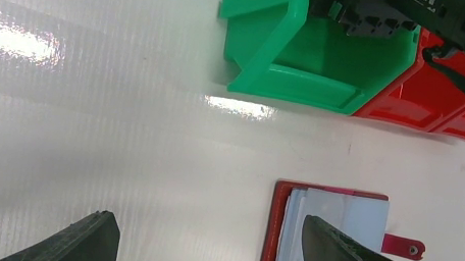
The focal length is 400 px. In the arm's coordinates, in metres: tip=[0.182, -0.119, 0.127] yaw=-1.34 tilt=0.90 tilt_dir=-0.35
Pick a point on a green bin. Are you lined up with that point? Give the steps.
Green bin: pixel (293, 57)
Where the gripper would land if it went straight down: (104, 173)
Gap right in the picture: about 0.153 m
Gap up in the picture: about 0.079 m
Picture right, in the arm's axes = (cos(yaw), sin(yaw)) = (cos(-1.34), sin(-1.34)) = (0.229, -0.973)
Picture up, in the arm's axes = (-sin(yaw), cos(yaw)) = (0.973, 0.229)
Move = gap right * picture right + gap up * picture up = 0.153 * (0.229, -0.973) + 0.079 * (0.973, 0.229) = (0.112, -0.131) m
New position = tip + move = (0.182, -0.119) + (0.112, -0.131) = (0.294, -0.250) m
Distance to move = sqrt(0.112^2 + (-0.131)^2) = 0.172 m
Lined up (within 0.02 m)? 0.172 >= 0.02, so no
